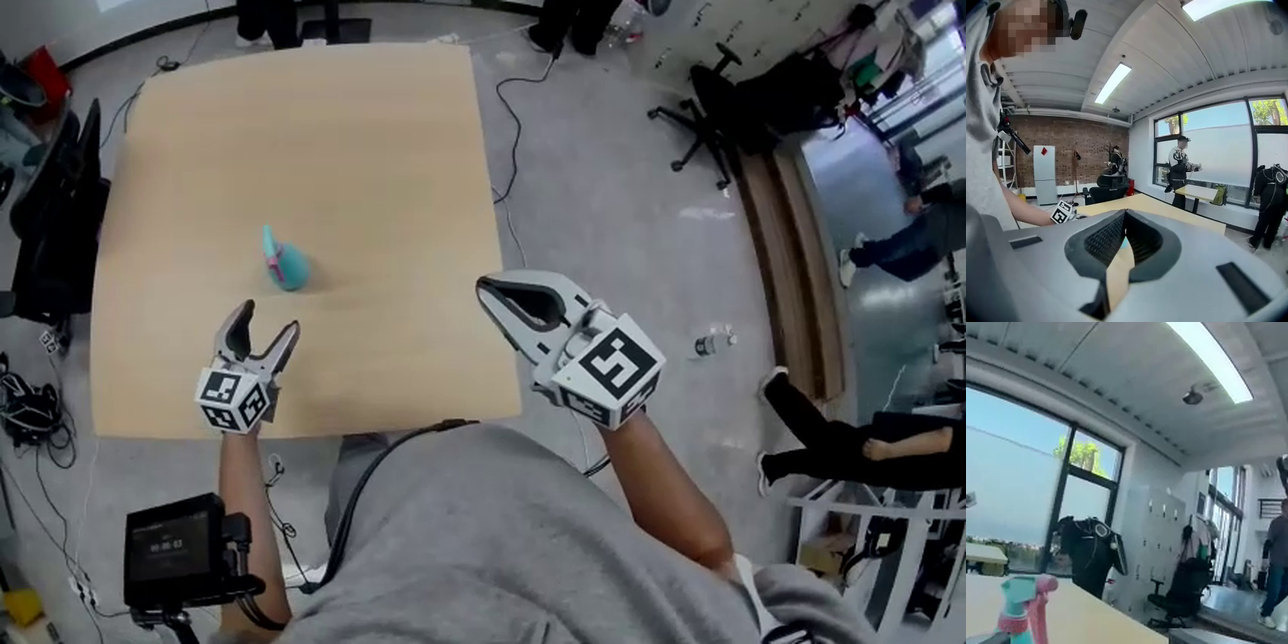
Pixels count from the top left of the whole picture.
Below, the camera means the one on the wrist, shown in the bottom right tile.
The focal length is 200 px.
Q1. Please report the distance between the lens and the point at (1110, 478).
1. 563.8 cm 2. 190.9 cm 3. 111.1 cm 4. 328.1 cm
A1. 4. 328.1 cm

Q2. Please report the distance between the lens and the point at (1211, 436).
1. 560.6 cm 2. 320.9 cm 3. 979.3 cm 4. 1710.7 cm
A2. 2. 320.9 cm

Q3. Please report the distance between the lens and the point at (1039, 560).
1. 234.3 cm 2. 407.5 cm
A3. 1. 234.3 cm

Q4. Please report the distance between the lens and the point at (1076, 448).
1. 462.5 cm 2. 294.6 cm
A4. 2. 294.6 cm

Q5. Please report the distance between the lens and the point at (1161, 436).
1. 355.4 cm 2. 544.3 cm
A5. 1. 355.4 cm

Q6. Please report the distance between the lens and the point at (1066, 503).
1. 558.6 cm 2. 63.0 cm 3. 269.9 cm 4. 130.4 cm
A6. 3. 269.9 cm

